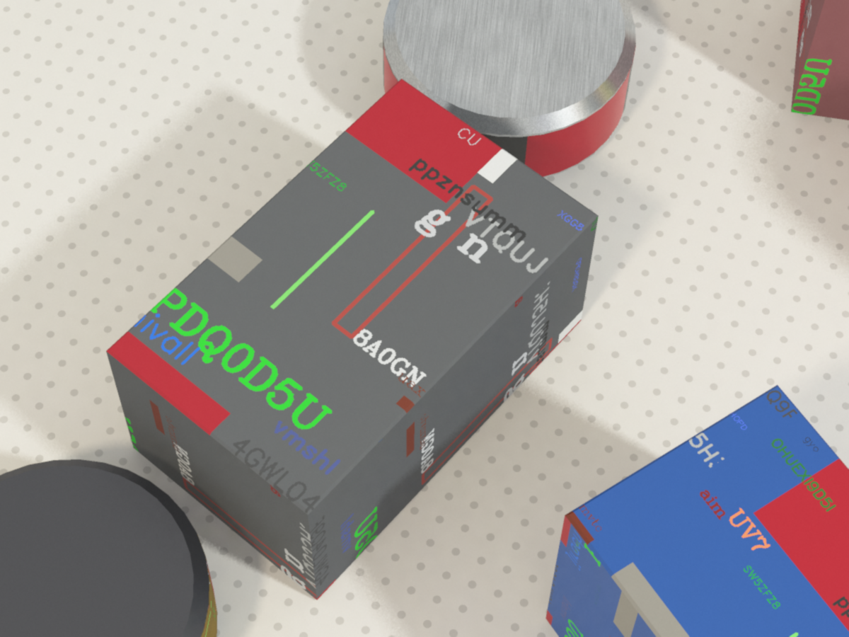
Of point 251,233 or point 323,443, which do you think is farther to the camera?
point 251,233

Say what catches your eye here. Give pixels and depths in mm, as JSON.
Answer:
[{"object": "can", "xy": [518, 70], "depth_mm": 611}]

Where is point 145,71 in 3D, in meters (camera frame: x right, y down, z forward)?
(-0.098, -0.087, 0.653)

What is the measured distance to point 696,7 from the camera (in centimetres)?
67.0

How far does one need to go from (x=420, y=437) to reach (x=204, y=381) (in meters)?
0.066

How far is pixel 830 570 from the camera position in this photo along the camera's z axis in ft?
1.571

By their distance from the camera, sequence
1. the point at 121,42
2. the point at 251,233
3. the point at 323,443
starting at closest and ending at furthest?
the point at 323,443 < the point at 251,233 < the point at 121,42

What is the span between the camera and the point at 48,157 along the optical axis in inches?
24.96

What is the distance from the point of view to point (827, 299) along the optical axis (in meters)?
0.609

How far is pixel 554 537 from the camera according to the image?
56.6cm

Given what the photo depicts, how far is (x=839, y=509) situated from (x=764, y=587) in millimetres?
31

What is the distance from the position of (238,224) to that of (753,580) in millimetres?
228

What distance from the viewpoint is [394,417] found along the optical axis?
1.686 feet

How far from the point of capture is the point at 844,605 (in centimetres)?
47.4

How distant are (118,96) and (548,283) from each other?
0.186m

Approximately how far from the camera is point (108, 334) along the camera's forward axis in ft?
1.967

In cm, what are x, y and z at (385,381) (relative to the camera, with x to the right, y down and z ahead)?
(-1.1, 1.8, 52.0)

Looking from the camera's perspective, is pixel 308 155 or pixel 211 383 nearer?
pixel 211 383
